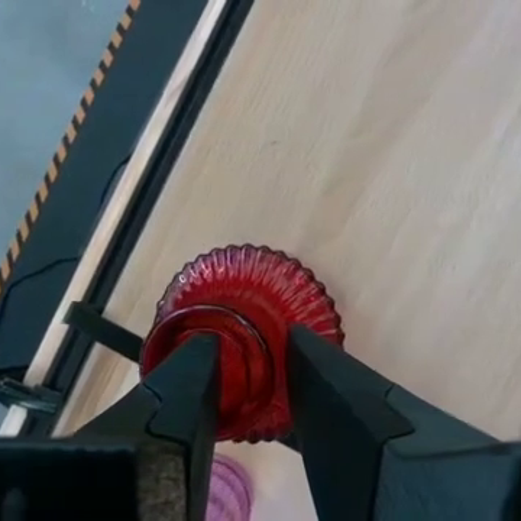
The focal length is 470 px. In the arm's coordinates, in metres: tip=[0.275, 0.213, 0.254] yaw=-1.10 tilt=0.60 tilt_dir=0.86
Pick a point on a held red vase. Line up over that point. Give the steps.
Held red vase: pixel (248, 313)
Where the gripper would land: (258, 346)
Gap right in the picture ~ -0.003 m
Gap up in the picture ~ 0.008 m
Picture right, in the arm's axes = (cos(yaw), sin(yaw)) = (cos(-1.10), sin(-1.10)) = (0.454, -0.891)
Picture up, in the arm's axes = (-sin(yaw), cos(yaw)) = (0.891, 0.454)
Move = gap right * picture right + gap up * picture up = -0.003 * (0.454, -0.891) + 0.008 * (0.891, 0.454) = (0.006, 0.006) m
New position = tip + move = (0.275, 0.213) + (0.006, 0.006) = (0.281, 0.219) m
Distance to move = sqrt(0.006**2 + 0.006**2) = 0.008 m
Lined up before the move (within 0.02 m)? 0.008 < 0.02, so yes
